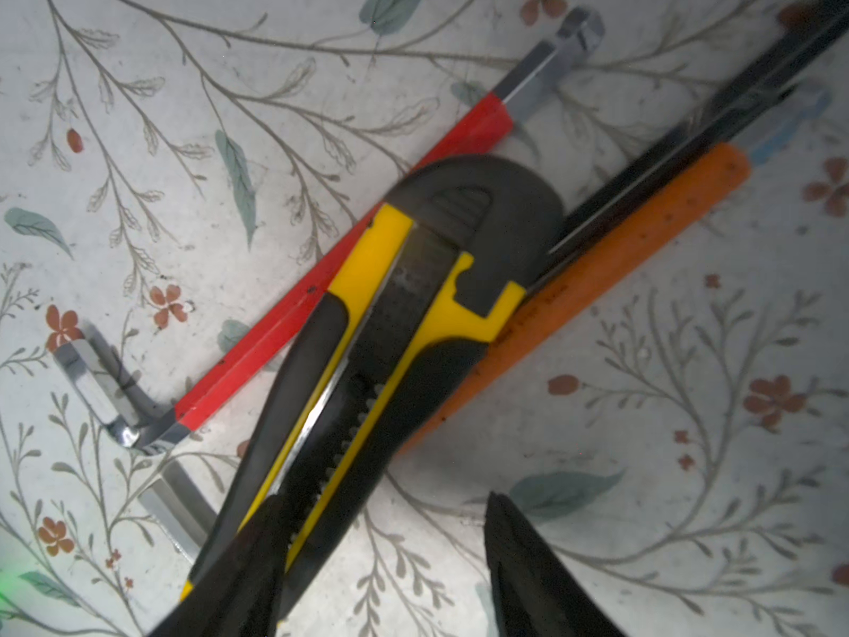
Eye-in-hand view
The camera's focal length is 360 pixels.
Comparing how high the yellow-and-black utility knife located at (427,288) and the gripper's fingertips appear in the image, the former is higher.
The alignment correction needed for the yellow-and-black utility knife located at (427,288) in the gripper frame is 9 millimeters right and 56 millimeters up.
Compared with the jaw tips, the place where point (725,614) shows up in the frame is lower.
